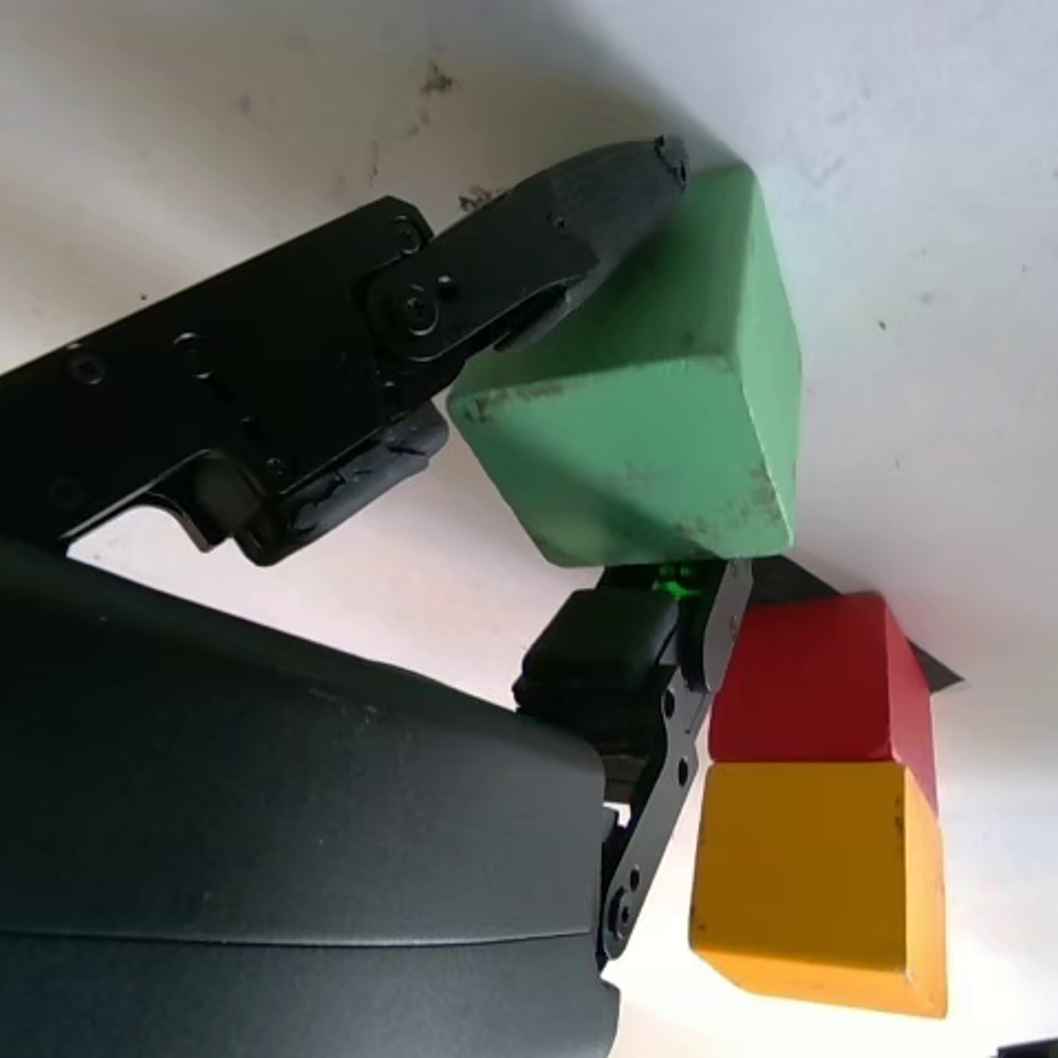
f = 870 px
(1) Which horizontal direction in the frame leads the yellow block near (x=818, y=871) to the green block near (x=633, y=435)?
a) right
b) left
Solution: b
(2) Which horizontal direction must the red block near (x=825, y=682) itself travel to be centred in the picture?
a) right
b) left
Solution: b
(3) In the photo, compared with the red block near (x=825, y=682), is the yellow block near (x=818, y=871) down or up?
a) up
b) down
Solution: b
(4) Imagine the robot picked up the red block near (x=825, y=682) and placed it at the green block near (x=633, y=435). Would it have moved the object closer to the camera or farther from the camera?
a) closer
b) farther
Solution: a
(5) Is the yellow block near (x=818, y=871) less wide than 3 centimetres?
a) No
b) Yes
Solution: a
